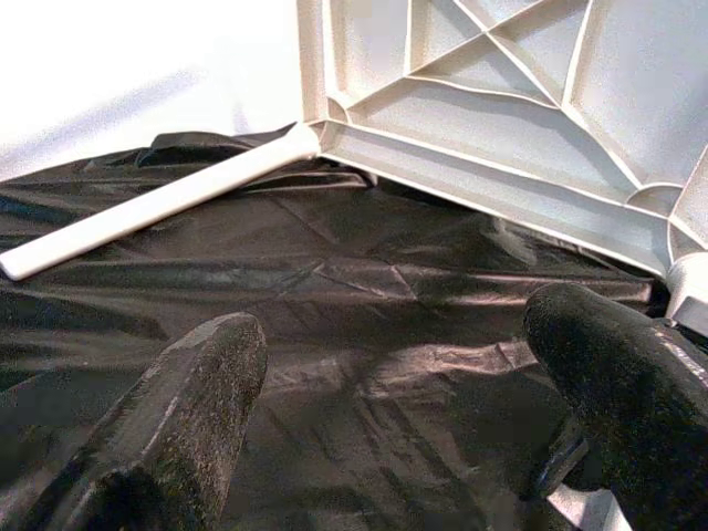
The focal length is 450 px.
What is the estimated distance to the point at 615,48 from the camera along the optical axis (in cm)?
34.0

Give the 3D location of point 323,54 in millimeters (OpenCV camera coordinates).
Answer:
(-41, -239, 508)

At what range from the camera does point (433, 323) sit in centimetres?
34.4

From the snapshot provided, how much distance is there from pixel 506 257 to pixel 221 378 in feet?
1.221

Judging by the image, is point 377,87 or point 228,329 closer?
point 228,329

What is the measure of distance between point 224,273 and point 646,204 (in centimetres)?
35.2

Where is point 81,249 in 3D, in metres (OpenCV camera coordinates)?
(-0.241, -0.013, 0.386)

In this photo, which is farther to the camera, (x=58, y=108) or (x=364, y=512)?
(x=58, y=108)

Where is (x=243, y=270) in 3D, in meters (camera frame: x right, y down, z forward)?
(-0.097, 0.005, 0.376)

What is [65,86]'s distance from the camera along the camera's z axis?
56.2 cm

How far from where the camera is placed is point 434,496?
0.246 m

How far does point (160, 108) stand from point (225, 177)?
0.864 feet

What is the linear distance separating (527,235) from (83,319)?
390mm

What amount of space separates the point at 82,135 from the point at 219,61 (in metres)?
0.224

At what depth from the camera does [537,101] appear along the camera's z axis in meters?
0.399

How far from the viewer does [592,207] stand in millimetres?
401

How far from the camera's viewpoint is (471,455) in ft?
0.874

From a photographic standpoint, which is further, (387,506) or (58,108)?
(58,108)

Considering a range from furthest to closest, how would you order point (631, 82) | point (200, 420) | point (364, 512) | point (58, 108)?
1. point (58, 108)
2. point (631, 82)
3. point (364, 512)
4. point (200, 420)

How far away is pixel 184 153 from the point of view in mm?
530

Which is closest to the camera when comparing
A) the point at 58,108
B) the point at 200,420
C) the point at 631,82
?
the point at 200,420

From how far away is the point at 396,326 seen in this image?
0.338 metres

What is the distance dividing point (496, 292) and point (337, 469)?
0.199 m
